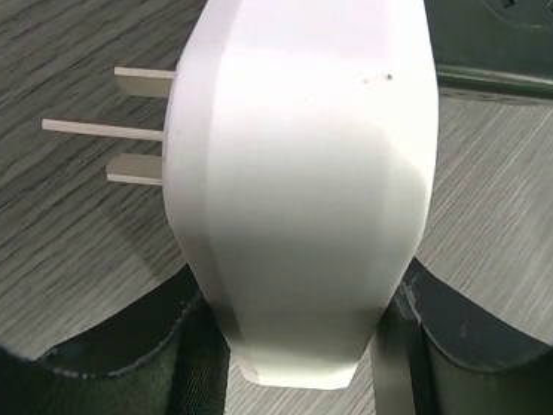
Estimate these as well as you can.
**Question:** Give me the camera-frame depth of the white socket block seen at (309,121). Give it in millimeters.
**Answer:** Roughly 76mm from the viewpoint.

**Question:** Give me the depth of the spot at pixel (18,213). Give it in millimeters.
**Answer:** Roughly 136mm from the viewpoint.

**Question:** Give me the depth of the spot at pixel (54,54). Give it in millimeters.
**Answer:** Roughly 134mm from the viewpoint.

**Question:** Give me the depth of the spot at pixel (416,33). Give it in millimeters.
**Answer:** Roughly 84mm from the viewpoint.

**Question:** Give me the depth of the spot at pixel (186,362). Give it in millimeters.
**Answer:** Roughly 84mm from the viewpoint.

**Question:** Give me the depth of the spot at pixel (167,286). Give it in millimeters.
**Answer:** Roughly 107mm from the viewpoint.

